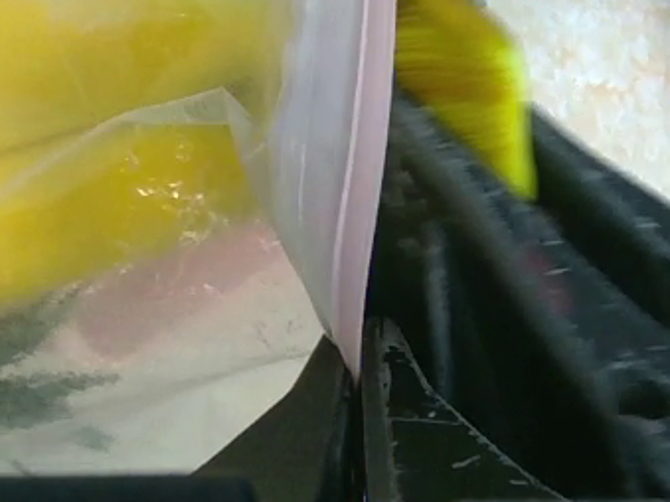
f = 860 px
Is the spot at pixel 368,58 or is the spot at pixel 615,103 the farther one from the camera? Answer: spot at pixel 615,103
please estimate depth for the spot at pixel 12,72
Use cm. Number only. Answer: 17.6
Need to know the nearer one: the spot at pixel 435,311 or the spot at pixel 421,402. Answer: spot at pixel 421,402
Is the spot at pixel 589,386 in excess of 5 centimetres from the lens? (yes/no) Answer: yes
Tell me the distance from the camera to the spot at pixel 627,457. Use cm. Number only. Answer: 9.9
So how far is the spot at pixel 12,72 from the spot at pixel 627,457 (cm)? Number only. Answer: 14.0
